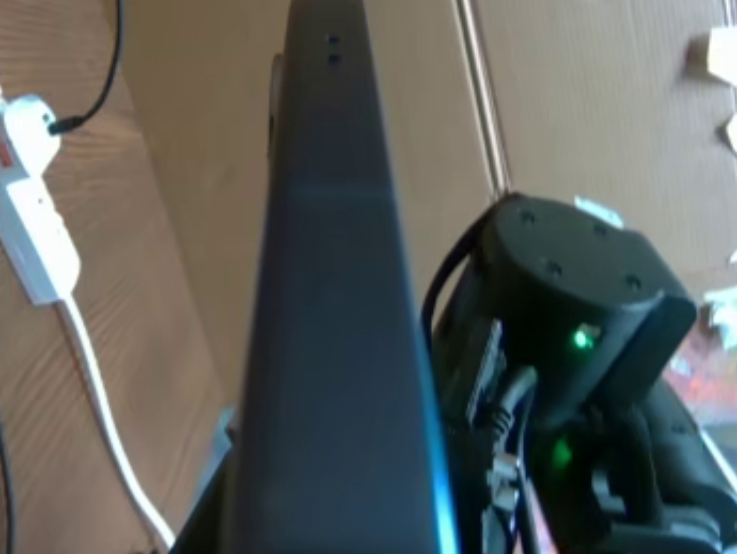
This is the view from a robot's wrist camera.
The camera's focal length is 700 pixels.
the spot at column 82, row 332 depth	544 millimeters.
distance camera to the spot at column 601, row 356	234 millimeters.
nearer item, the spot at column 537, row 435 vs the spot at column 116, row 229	The spot at column 537, row 435.
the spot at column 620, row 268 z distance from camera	235 millimeters.
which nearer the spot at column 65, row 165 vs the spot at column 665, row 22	The spot at column 65, row 165.
